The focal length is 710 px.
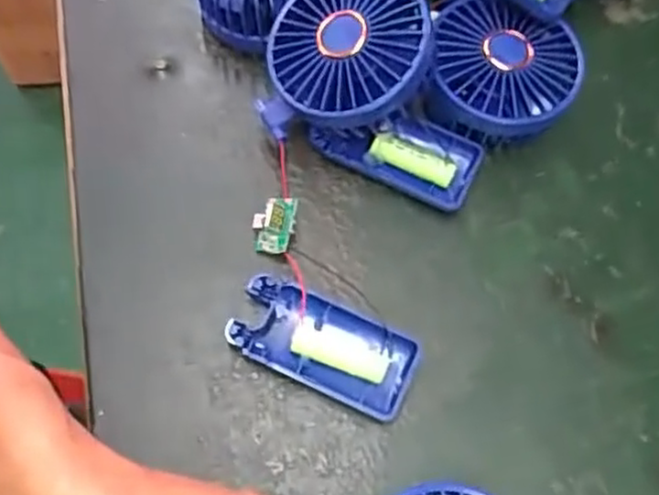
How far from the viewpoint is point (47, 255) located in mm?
1155

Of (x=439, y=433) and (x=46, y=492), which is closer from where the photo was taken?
(x=46, y=492)

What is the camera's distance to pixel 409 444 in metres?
0.359

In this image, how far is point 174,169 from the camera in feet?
1.374

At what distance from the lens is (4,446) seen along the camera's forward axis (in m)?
0.275

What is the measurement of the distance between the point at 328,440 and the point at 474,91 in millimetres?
202

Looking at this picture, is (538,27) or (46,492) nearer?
(46,492)

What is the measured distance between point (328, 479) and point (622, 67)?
0.312 meters

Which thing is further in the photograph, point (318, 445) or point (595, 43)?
point (595, 43)

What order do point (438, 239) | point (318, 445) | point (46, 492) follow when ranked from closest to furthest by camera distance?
1. point (46, 492)
2. point (318, 445)
3. point (438, 239)

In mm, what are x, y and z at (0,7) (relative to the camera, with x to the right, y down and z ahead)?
(-475, -346, 1024)

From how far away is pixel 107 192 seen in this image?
0.432m

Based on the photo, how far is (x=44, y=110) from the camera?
1223mm

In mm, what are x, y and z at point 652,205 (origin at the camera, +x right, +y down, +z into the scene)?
(186, -24, 416)

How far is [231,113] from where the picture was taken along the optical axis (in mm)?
414

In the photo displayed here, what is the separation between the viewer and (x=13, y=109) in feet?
4.103

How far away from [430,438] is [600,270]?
5.32 inches

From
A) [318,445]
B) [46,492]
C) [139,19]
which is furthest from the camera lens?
[139,19]

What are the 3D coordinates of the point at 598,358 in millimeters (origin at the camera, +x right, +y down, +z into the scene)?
(142, 59, 381)

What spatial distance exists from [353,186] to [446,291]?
7.9 centimetres

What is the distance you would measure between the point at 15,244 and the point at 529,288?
38.71 inches

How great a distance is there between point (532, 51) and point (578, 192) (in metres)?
0.084

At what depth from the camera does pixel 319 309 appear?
37.1 centimetres
